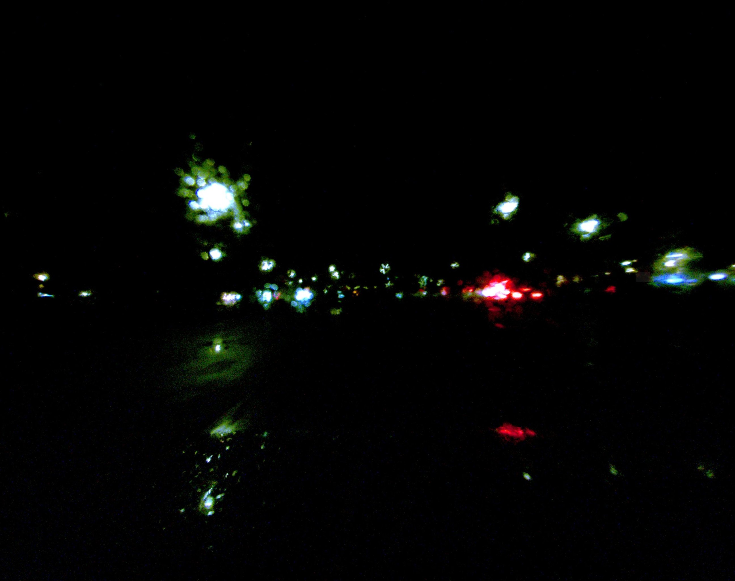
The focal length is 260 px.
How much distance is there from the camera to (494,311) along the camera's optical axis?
9.63 meters

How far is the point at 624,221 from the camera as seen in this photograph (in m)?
13.6

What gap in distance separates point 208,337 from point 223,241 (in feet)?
74.9

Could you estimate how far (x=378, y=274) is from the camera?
63067 millimetres

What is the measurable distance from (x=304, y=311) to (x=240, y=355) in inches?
541

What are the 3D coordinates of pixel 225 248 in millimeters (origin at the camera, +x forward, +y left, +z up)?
(23723, 13177, 4069)

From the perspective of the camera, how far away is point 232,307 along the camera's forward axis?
25.7m

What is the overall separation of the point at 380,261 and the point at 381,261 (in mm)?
189

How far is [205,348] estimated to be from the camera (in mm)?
7818

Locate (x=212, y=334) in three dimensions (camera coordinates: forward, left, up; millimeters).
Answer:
(10405, 6315, -1636)

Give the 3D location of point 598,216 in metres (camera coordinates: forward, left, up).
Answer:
(14.16, -12.58, 4.24)

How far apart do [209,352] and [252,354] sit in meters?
1.31

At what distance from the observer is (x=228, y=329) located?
11421mm

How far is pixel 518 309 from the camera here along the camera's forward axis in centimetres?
960

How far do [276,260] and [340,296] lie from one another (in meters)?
18.3

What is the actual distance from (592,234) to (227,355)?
18.5 metres

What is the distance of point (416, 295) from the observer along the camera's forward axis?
36.0m

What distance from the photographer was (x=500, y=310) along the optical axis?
963 centimetres
